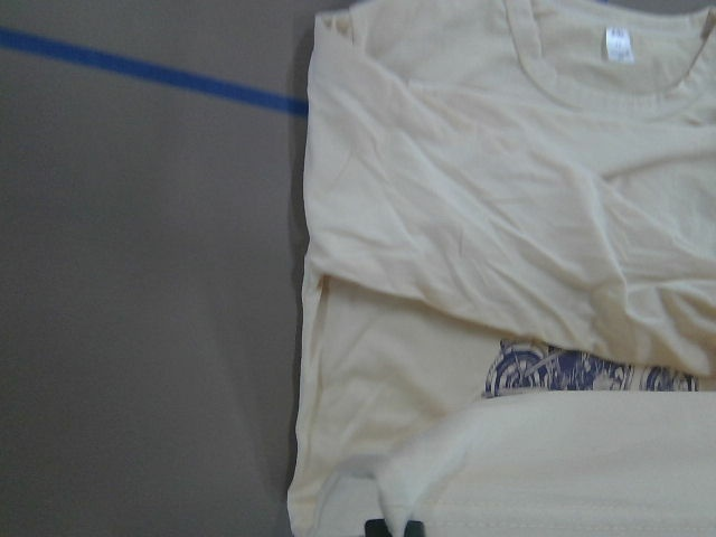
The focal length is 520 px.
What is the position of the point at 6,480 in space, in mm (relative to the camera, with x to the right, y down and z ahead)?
(-191, 113, 280)

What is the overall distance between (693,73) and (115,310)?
1.439ft

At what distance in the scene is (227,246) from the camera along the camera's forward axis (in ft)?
1.021

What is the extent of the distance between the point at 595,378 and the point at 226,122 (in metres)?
0.300

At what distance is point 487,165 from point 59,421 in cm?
30.1

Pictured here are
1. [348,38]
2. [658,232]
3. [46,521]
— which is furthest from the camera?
[658,232]

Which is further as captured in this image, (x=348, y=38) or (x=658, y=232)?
(x=658, y=232)

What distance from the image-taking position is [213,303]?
30.8cm

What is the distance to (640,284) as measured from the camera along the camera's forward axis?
378 millimetres

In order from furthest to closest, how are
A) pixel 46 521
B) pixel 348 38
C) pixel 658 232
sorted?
pixel 658 232
pixel 348 38
pixel 46 521

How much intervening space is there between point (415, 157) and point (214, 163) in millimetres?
126

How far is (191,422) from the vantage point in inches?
11.97

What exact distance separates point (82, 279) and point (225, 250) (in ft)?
0.262

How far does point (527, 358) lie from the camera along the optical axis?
0.352 meters

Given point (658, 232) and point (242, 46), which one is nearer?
point (242, 46)

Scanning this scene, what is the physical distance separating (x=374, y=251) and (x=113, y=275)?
15.3 cm

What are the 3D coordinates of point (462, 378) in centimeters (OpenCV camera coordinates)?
(6.8, 7.0, 34.1)

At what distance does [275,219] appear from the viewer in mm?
318

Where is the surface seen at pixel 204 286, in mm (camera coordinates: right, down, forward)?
(-91, 9, 307)

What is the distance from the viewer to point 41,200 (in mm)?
289

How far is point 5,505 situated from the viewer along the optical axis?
280 millimetres

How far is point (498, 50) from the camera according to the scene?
35.5 cm
